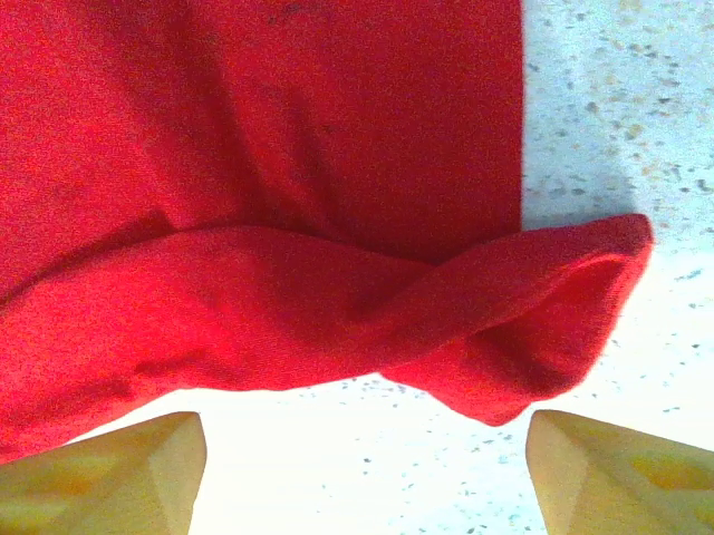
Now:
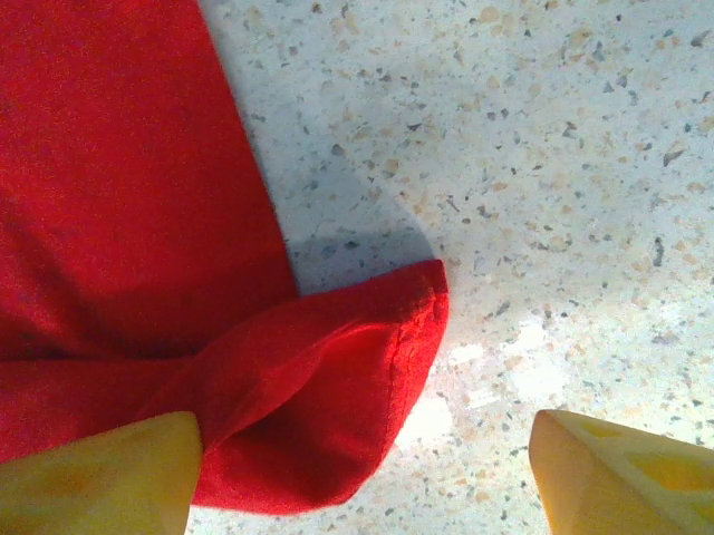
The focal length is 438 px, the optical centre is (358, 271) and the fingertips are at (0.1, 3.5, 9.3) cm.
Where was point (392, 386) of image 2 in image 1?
[610, 314]
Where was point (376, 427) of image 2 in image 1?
[588, 347]
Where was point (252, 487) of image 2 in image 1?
[478, 377]
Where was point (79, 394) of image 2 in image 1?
[335, 271]
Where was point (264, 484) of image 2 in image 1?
[488, 377]
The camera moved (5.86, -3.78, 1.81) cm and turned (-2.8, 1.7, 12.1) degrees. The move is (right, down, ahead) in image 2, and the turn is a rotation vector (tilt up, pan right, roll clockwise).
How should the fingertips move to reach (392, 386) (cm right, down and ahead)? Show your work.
In image 1: (610, 314)
Lens distortion: small
Corrected for the turn = (610, 314) rotated by (2.8, -1.7, -12.1) degrees = (594, 241)
Parallax in x = 594 − 392 = 202 px
Pixels from centre = 594 − 358 = 236 px
Depth = (focal length × move right − pixels from centre × move ahead) / parallax = (438 × 5.86 − 236 × 1.81) / 202 = (2566.68 − 427.16) / 202 = 2139.52 / 202 = 10.6 cm
Right of the camera = (x − centre x) × depth / focal length = (392 − 358) × 10.6 / 438 = 0.8 cm
Down from the camera = (y − centre y) × depth / focal length = (386 − 271) × 10.6 / 438 = 2.8 cm
Offset = (right, down, depth) − fingertips = (0.8, 2.8, 10.6) − (0.1, 3.5, 9.3) = (0.7, -0.7, 1.3) cm
Between the fingers? maybe
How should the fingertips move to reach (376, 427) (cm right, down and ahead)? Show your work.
In image 1: (588, 347)
Lens distortion: small
Corrected for the turn = (588, 347) rotated by (2.8, -1.7, -12.1) degrees = (579, 277)
Parallax in x = 579 − 376 = 203 px
Pixels from centre = 579 − 358 = 221 px
Depth = (focal length × move right − pixels from centre × move ahead) / parallax = (438 × 5.86 − 221 × 1.81) / 203 = (2566.68 − 400.01) / 203 = 2166.67 / 203 = 10.7 cm
Right of the camera = (x − centre x) × depth / focal length = (376 − 358) × 10.7 / 438 = 0.4 cm
Down from the camera = (y − centre y) × depth / focal length = (427 − 271) × 10.7 / 438 = 3.8 cm
Offset = (right, down, depth) − fingertips = (0.4, 3.8, 10.7) − (0.1, 3.5, 9.3) = (0.3, 0.3, 1.4) cm
Between the fingers? maybe
